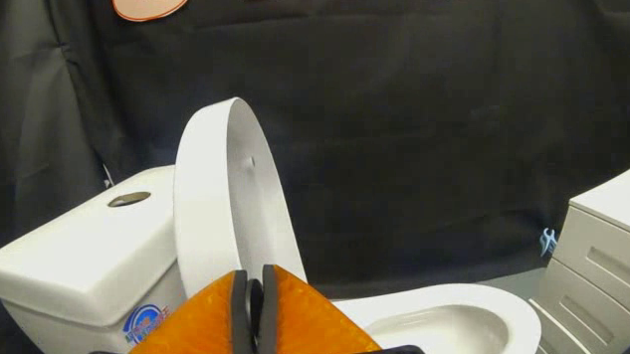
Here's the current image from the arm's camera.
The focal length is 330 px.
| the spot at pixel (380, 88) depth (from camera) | 0.92 m |
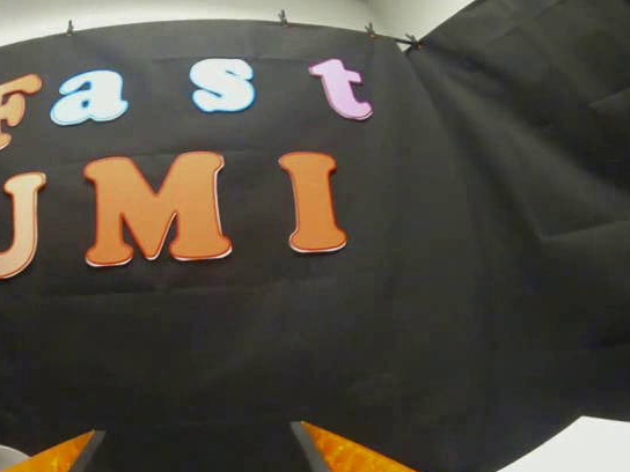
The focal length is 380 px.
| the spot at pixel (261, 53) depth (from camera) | 1.27 m |
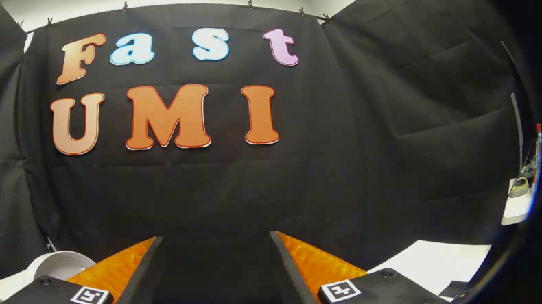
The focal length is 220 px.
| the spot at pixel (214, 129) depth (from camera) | 0.98 m |
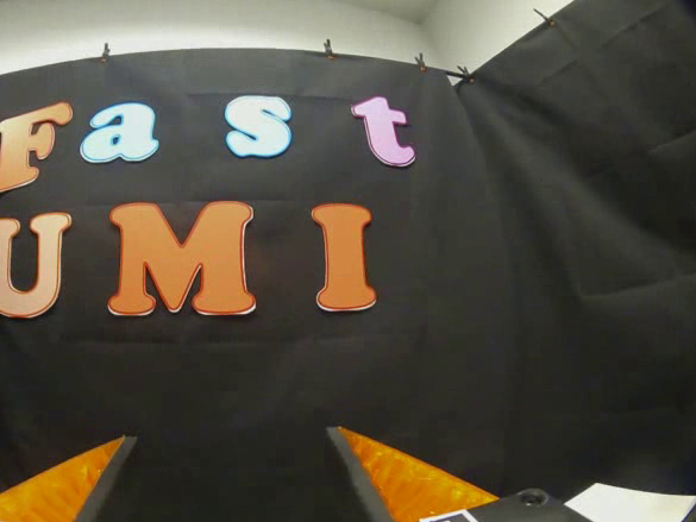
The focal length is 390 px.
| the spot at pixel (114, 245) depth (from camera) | 0.88 m |
